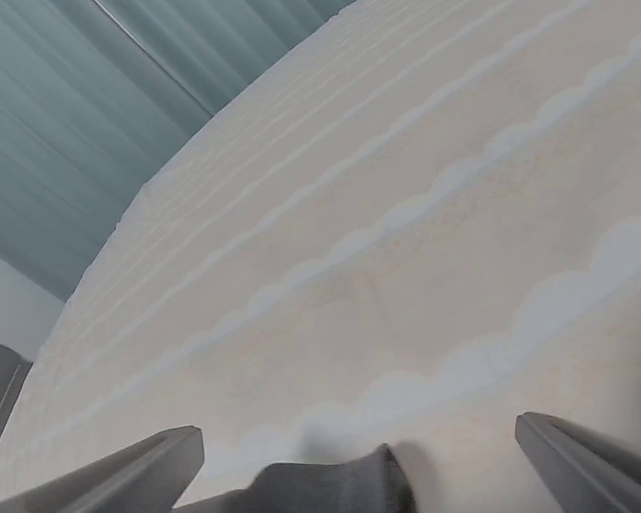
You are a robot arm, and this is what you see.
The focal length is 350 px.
Input: What distance separates point (172, 4) from the camera, in centimetres? Digits only.
Output: 111.1
Input: In this picture, how far from the camera is point (329, 163), in centimetres? Digits only.
Output: 23.5
Input: How far is point (556, 332) from me, looking through this camera, in centimetres? Digits only.
Output: 7.9
Input: If I drew a straight line from point (326, 9) to point (496, 55), how long would it be, in centimetres? Digits only.
Output: 127.7
Input: Taking depth into account, what's the distance between point (207, 191) and point (172, 4), in centimetres? Digits only.
Output: 118.1
